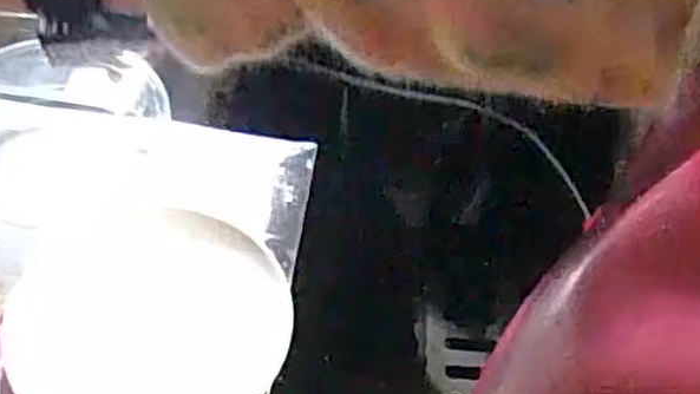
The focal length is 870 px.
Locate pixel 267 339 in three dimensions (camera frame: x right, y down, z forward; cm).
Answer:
(-6.5, 11.2, 68.2)

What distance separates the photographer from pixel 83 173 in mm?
798

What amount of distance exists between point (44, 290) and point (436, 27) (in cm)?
47.9

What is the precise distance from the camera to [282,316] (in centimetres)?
70.1

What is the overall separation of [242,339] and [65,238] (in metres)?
0.192

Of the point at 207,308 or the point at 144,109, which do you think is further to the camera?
the point at 144,109

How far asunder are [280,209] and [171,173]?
0.108 meters

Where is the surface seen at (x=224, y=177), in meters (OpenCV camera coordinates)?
(-0.116, -0.018, 0.803)

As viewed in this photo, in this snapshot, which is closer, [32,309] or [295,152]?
[32,309]

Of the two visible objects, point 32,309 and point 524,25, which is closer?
point 524,25

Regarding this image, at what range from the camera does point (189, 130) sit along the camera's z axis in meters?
0.842

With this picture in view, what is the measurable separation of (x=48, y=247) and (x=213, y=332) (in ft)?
0.571

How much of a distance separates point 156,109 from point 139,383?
0.301 metres

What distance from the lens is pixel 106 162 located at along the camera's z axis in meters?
0.806

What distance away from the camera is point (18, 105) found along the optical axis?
32.79 inches

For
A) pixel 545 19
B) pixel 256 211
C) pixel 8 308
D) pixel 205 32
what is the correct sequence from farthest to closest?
pixel 256 211
pixel 8 308
pixel 205 32
pixel 545 19

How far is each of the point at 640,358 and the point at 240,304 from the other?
1.686ft

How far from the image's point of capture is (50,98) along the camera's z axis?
0.841 metres

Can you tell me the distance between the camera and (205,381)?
0.657 m

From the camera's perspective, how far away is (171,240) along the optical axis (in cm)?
72.6

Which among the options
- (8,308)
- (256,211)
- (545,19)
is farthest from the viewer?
(256,211)

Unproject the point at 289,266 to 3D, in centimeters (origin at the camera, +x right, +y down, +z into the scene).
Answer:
(-5.2, 5.9, 74.4)

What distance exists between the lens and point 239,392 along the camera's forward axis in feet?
2.130
